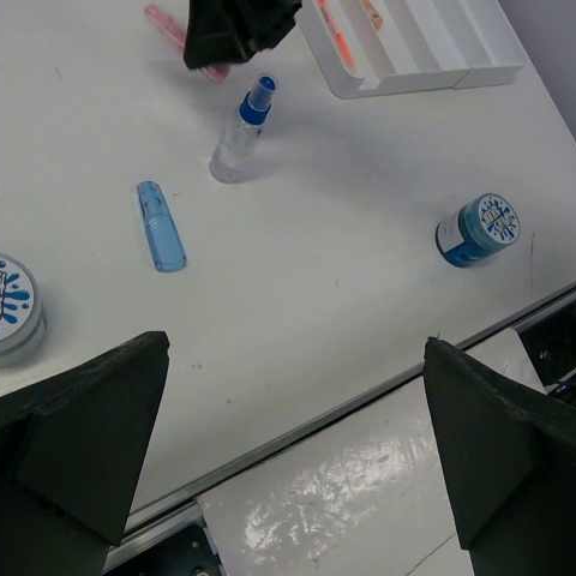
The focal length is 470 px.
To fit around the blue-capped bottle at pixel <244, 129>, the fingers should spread 27 mm.
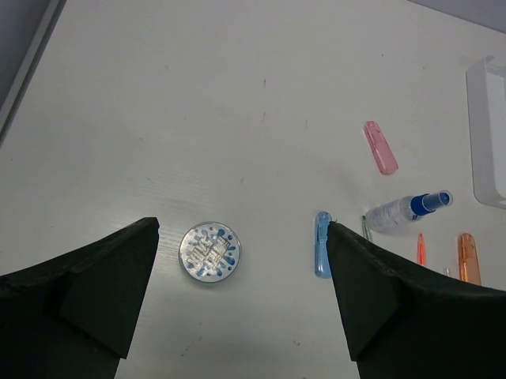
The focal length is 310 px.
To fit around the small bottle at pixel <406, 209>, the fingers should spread 29 mm.
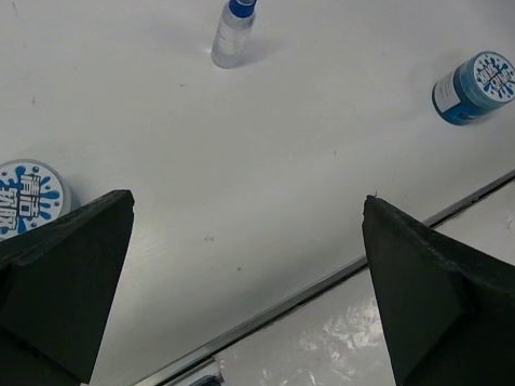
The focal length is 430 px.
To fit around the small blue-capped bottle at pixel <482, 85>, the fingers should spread 61 mm.
